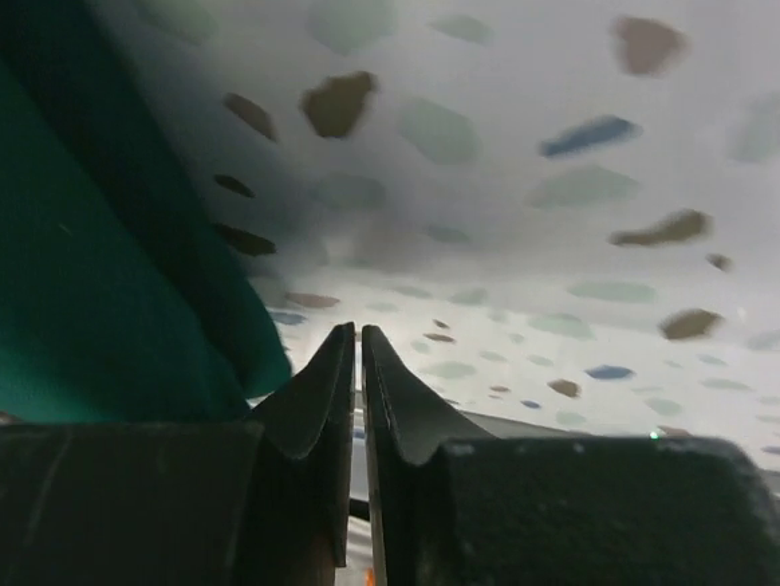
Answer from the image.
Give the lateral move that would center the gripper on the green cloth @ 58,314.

The side-to-side move that centers the gripper on the green cloth @ 58,314 is 0.049 metres to the left.

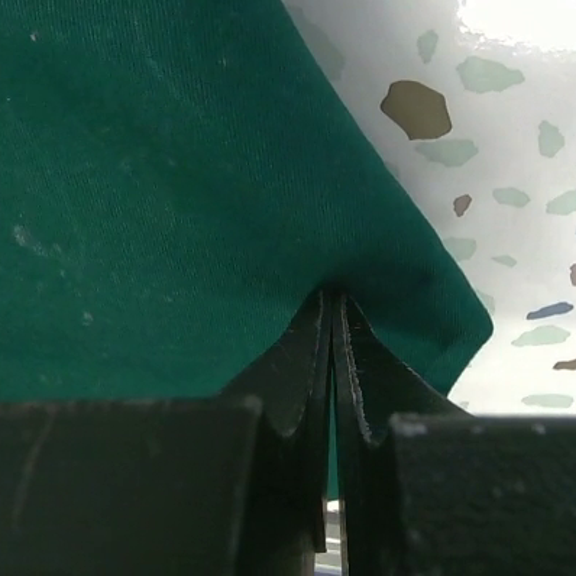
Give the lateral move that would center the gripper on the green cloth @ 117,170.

The side-to-side move that centers the gripper on the green cloth @ 117,170 is 0.060 metres to the left.

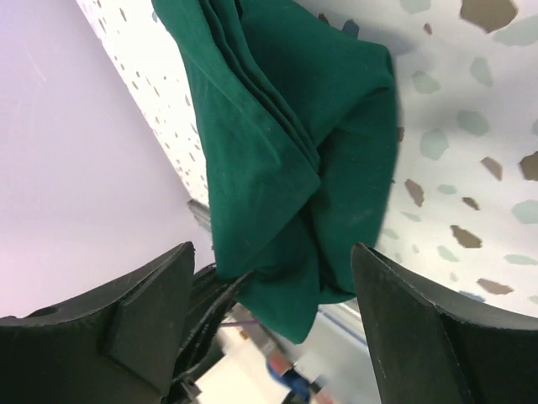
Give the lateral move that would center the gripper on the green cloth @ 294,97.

The side-to-side move that centers the gripper on the green cloth @ 294,97 is 0.011 metres to the right.

